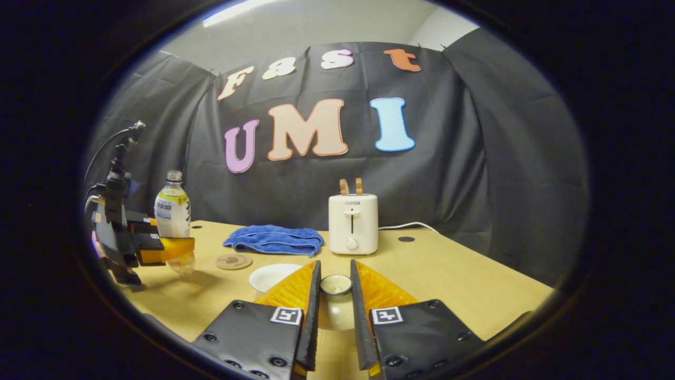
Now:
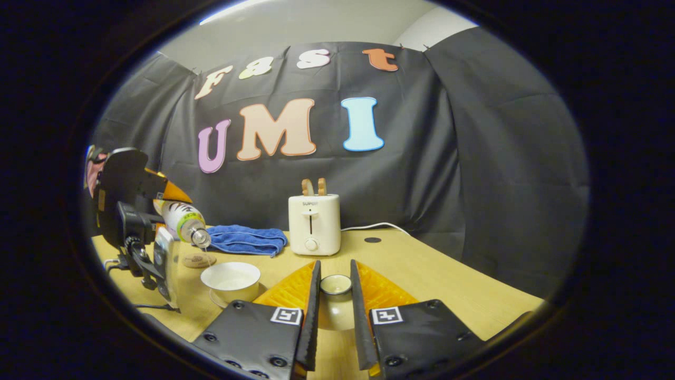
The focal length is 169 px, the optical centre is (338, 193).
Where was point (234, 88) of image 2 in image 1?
[259, 88]
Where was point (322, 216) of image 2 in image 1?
[363, 215]
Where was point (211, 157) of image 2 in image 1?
[239, 157]
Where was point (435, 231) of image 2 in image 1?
[463, 230]
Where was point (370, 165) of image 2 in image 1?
[403, 166]
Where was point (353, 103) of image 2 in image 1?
[382, 103]
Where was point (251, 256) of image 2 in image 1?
[289, 256]
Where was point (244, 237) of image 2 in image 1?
[281, 237]
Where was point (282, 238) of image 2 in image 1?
[318, 238]
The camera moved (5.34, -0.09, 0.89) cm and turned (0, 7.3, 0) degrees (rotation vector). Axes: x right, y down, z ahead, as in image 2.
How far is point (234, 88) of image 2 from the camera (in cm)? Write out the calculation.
Match in image 1: (259, 88)
Lens distortion: too large to triangulate
Estimated depth ≈ 69.6 cm
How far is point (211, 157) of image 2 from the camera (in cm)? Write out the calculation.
Match in image 1: (239, 157)
Lens distortion: too large to triangulate
Estimated depth ≈ 70.8 cm
